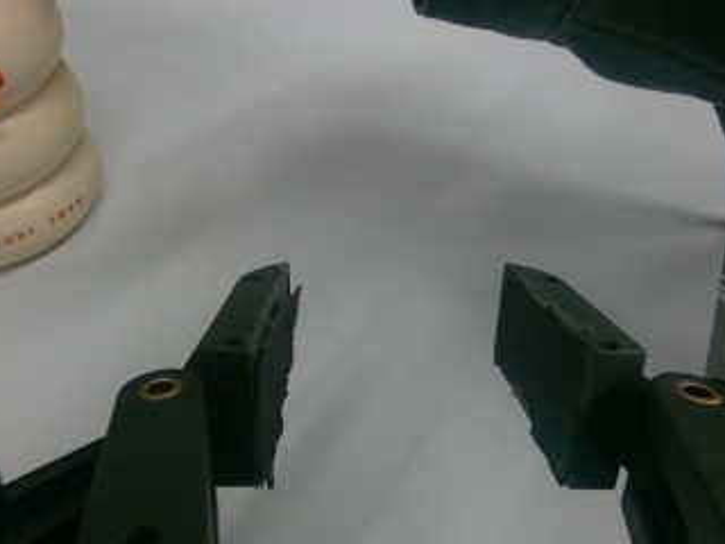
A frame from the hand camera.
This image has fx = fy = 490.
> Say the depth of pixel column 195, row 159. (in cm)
26.7
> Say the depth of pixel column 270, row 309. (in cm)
8.7
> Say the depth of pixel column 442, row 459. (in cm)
19.0
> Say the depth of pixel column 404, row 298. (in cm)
23.5
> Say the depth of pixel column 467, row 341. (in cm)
22.7
